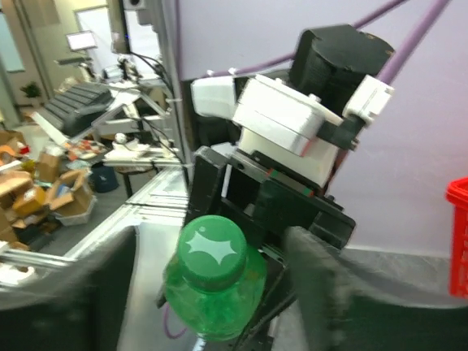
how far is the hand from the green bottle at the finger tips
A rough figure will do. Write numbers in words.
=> Three centimetres
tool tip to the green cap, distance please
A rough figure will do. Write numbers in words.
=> Two centimetres
